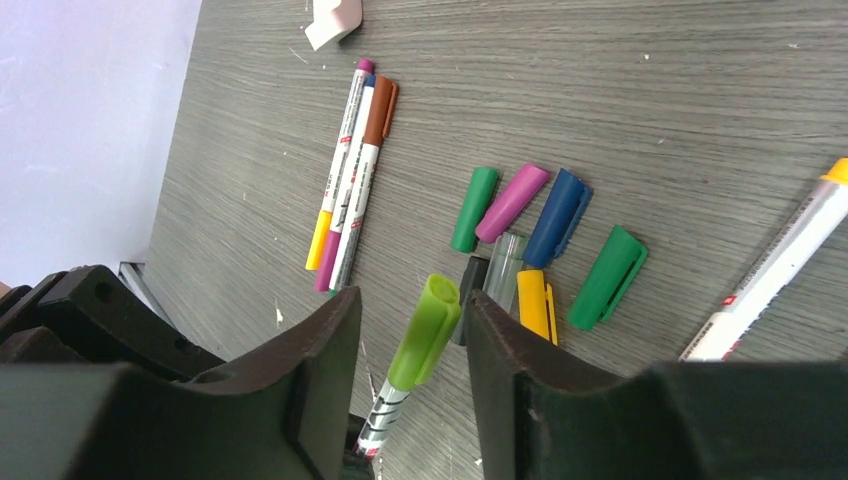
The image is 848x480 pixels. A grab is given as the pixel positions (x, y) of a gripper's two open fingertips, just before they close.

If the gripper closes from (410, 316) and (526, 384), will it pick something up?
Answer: Yes

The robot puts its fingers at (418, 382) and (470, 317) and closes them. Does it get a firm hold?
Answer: No

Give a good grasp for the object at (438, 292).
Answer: [[384, 372], [543, 322]]

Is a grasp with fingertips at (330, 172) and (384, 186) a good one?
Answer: Yes

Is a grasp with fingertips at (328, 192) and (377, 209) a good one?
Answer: Yes

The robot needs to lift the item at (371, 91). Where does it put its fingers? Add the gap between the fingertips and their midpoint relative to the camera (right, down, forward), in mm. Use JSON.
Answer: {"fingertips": [[331, 158], [391, 168]], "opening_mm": 61, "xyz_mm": [-38, -52, 274]}

